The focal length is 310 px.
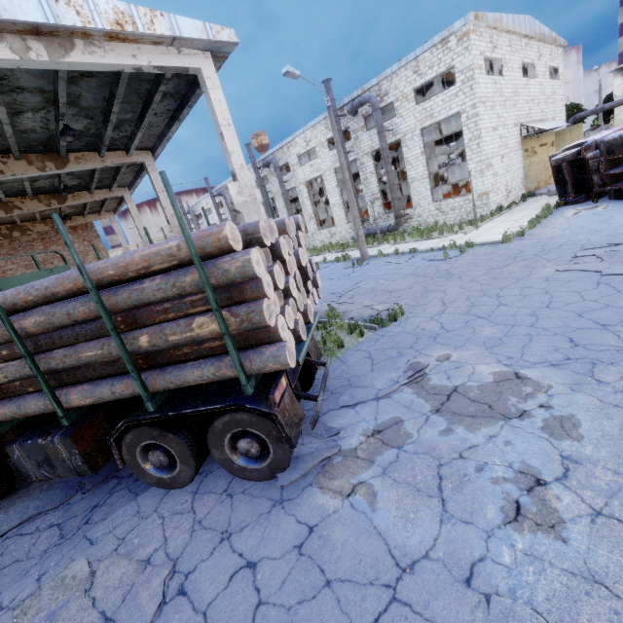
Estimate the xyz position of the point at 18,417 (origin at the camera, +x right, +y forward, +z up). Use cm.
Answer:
(-442, 471, -160)

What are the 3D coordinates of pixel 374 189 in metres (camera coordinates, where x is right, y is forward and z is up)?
(5.37, 26.66, 10.45)

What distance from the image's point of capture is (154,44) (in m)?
7.05

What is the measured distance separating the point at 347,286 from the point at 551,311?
27.0 feet

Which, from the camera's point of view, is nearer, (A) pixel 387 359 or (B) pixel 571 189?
(A) pixel 387 359

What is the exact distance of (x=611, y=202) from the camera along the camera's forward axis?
14898 mm

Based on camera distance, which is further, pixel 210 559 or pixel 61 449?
pixel 61 449

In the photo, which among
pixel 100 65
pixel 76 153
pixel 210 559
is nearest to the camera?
pixel 210 559

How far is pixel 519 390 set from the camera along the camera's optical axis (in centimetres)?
491

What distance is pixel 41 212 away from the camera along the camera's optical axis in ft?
63.6

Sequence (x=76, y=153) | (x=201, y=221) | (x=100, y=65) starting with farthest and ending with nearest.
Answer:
(x=201, y=221)
(x=76, y=153)
(x=100, y=65)

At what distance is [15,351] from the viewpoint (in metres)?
4.45

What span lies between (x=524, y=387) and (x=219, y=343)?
4.71m

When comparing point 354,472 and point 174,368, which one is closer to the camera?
point 174,368

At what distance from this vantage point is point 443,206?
75.2 feet

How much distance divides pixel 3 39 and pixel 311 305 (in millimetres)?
7329

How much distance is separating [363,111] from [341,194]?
702cm

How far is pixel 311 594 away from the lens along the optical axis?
3090 millimetres

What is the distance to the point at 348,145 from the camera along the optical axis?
26.8 m

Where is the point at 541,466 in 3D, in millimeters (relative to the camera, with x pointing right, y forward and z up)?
(2691, 3641, -1815)

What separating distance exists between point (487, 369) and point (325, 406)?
3036mm

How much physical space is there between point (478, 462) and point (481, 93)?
22993 mm

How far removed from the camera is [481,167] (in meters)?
20.1
